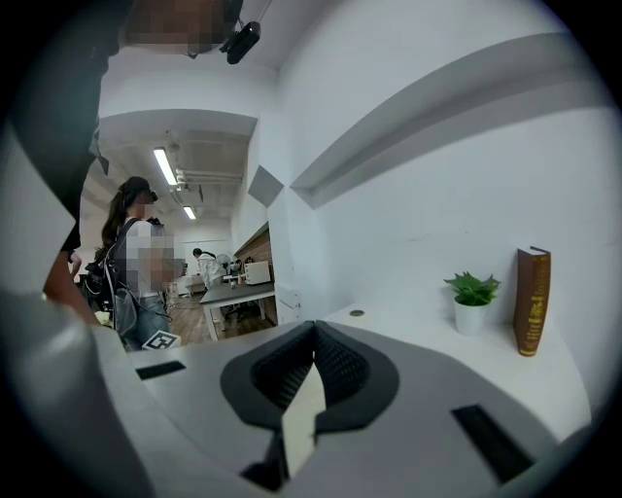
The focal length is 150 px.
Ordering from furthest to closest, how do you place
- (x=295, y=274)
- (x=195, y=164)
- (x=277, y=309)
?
(x=195, y=164) > (x=277, y=309) > (x=295, y=274)

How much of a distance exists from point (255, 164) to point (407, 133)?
2.929 feet

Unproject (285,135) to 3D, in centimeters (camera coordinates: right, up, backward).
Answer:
(-20.1, 81.5, -88.4)

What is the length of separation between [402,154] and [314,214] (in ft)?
2.007

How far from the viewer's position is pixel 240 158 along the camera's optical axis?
2440 mm

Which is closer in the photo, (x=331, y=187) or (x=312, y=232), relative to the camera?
(x=331, y=187)

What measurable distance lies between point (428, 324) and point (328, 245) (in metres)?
0.614

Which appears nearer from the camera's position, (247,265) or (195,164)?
(247,265)

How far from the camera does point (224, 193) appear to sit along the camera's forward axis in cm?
343.5

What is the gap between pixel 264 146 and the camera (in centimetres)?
81.2

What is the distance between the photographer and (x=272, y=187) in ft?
3.029

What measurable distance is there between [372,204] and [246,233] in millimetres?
2351

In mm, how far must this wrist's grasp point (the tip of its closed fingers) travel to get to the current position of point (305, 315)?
799

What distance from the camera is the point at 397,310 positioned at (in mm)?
530

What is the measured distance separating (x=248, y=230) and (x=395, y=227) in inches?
87.74

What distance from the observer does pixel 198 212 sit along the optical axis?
4.117 metres

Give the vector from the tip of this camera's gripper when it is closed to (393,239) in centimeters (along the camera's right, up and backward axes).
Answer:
(31.7, 9.2, -42.3)

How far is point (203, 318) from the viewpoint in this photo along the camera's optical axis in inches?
95.94

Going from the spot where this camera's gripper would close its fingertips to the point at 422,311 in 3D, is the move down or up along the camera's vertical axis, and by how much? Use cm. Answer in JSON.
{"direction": "down", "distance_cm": 17.4}

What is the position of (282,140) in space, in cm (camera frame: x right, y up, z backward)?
(-21.7, 76.6, -87.8)

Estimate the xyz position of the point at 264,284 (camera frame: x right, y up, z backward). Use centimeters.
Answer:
(-57.8, -41.2, -167.6)

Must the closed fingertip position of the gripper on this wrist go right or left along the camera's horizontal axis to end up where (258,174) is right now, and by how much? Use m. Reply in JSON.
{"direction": "left", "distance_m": 0.357}

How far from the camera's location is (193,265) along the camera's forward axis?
431.6 centimetres

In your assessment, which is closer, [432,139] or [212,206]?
[432,139]

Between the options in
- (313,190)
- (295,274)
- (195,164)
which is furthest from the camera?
(195,164)

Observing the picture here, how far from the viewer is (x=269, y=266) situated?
72.46 inches

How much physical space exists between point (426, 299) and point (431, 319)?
0.256 feet
